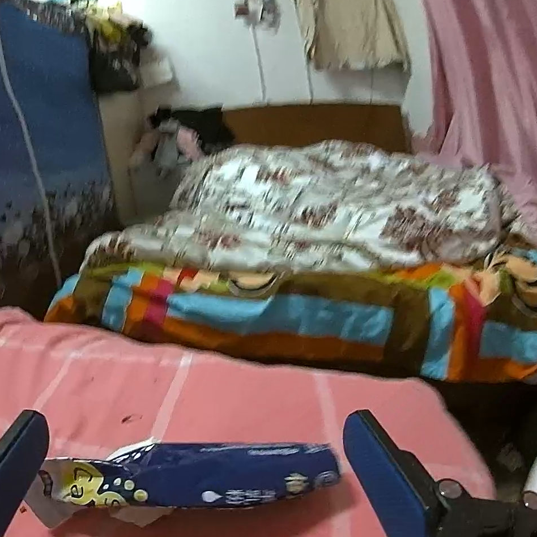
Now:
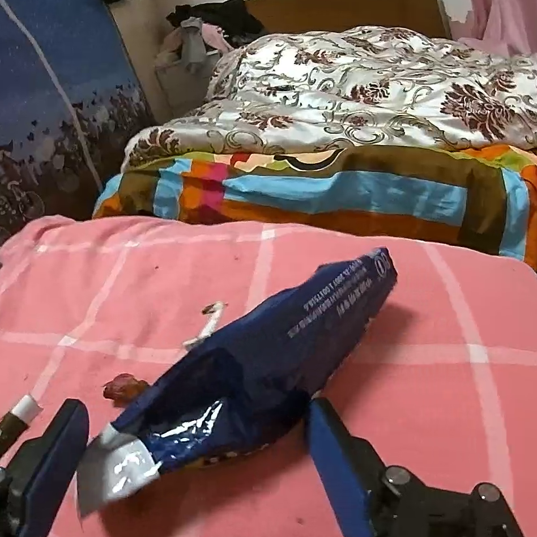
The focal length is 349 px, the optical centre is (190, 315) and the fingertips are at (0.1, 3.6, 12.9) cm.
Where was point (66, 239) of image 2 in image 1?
[23, 338]
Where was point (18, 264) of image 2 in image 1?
out of view
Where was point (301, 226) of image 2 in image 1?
[215, 356]
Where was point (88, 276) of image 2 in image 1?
[37, 376]
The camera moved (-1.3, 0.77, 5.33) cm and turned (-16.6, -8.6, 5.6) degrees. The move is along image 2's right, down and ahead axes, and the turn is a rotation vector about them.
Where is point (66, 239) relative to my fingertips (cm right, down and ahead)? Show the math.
Same point in image 1: (23, 338)
Lens distortion: too large to triangulate
Depth by eye: about 30.0 cm
Right of the camera: about -11.4 cm
Down from the camera: about -7.0 cm
Offset = (right, down, depth) - fingertips = (-11.4, -7.0, 30.0) - (0.1, 3.6, 12.9) = (-11.5, -10.6, 17.1) cm
Between the fingers? no
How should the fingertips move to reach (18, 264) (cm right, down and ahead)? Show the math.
Same point in image 1: out of view, so can't triangulate
Depth by eye: about 29.0 cm
Right of the camera: about -15.8 cm
Down from the camera: about -4.7 cm
Offset = (right, down, depth) - fingertips = (-15.8, -4.7, 29.0) - (0.1, 3.6, 12.9) = (-15.9, -8.3, 16.1) cm
Between the fingers? no
